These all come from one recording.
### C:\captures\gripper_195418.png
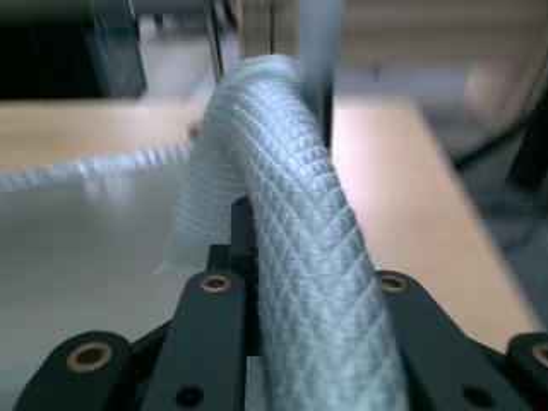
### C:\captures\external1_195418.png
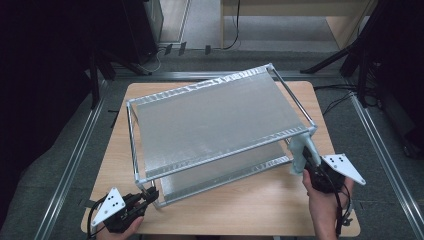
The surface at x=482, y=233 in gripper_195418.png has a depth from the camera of 0.295 m.
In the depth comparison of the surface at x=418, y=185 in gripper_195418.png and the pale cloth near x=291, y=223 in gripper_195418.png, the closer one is the pale cloth near x=291, y=223 in gripper_195418.png.
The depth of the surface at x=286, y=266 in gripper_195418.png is 0.070 m.
